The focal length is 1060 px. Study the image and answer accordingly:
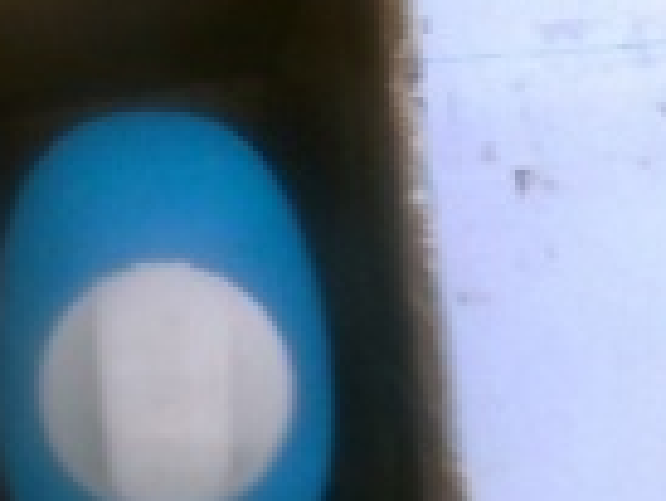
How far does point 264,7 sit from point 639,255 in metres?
0.159

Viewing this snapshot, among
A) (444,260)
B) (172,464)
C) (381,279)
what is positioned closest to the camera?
(172,464)

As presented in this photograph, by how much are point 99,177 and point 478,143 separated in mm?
194

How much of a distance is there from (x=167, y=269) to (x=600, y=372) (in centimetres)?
23.2

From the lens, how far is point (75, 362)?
0.140 meters

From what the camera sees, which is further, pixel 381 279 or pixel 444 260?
pixel 444 260

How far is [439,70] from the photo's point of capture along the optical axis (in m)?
0.348

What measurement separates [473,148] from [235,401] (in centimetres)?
21.9

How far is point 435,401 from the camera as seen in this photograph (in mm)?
170

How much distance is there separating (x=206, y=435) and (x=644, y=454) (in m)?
0.237

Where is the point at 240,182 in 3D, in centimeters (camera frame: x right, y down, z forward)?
(-1.6, -1.1, 17.7)

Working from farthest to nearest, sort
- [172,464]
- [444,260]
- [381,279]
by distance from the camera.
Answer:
[444,260]
[381,279]
[172,464]

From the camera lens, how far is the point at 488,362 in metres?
0.339

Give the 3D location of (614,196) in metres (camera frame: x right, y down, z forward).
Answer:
(0.088, -0.016, 0.351)

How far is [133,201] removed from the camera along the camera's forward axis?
0.555 feet

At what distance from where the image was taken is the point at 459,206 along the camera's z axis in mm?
343

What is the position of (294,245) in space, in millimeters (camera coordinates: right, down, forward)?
(-7, -1, 178)

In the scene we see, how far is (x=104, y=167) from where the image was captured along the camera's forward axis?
0.175 m

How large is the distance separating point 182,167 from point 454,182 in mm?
181

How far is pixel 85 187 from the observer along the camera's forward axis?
0.173m

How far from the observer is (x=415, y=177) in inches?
6.76

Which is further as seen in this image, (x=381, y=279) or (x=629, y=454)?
(x=629, y=454)
